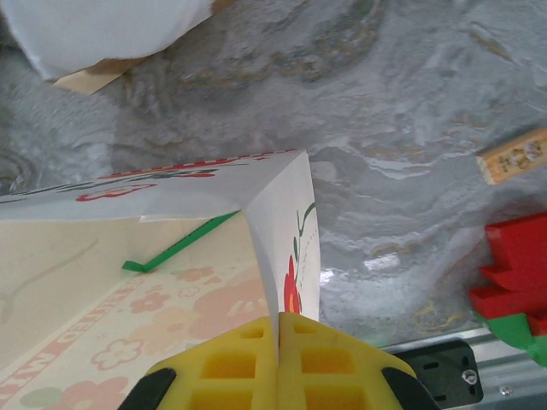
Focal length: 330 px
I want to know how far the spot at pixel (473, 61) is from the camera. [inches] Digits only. 11.8
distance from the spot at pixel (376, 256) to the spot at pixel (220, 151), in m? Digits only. 0.191
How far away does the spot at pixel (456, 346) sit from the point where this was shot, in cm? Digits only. 34.8
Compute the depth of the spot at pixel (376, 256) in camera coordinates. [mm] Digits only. 341
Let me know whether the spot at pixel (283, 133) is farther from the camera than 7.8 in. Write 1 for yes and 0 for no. 1
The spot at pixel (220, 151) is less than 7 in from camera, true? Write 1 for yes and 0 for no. 0
